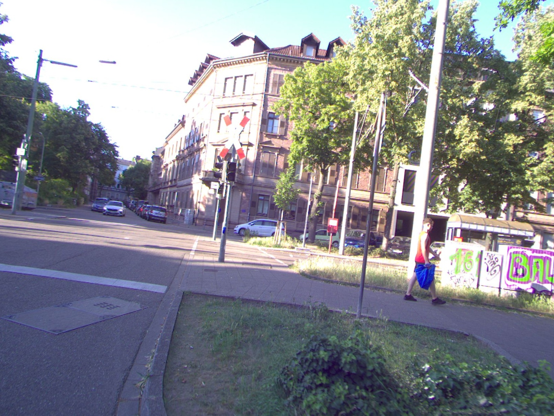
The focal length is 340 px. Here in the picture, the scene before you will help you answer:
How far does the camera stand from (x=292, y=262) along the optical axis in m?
12.4

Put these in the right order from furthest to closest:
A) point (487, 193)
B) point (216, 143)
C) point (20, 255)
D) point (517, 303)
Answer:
point (216, 143)
point (487, 193)
point (517, 303)
point (20, 255)

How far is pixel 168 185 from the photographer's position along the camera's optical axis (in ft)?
183

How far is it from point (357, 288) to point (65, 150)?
4481 cm

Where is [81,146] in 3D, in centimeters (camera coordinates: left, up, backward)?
(2478, 742, -4394)

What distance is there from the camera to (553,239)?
1301 inches

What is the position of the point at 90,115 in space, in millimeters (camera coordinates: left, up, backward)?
(24814, 11808, -46323)

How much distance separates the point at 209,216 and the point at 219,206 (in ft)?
4.67

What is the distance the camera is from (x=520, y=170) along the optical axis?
18037 millimetres

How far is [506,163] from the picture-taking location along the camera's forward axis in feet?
57.4

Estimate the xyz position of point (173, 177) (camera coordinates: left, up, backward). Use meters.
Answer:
(15.63, 4.41, -52.26)

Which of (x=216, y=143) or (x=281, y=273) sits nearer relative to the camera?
(x=281, y=273)

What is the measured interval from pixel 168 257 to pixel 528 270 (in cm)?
961

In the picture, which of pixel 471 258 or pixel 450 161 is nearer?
pixel 471 258

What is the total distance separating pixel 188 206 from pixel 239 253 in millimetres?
29248

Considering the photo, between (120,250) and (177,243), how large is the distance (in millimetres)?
4473

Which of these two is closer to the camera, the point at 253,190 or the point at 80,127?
the point at 253,190

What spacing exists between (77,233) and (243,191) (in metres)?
20.6

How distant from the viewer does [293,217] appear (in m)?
32.9

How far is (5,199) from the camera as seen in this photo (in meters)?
21.9

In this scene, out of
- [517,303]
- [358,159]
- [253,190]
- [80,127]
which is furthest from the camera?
[80,127]

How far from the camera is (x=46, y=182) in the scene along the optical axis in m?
40.7

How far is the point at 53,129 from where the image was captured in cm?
4316
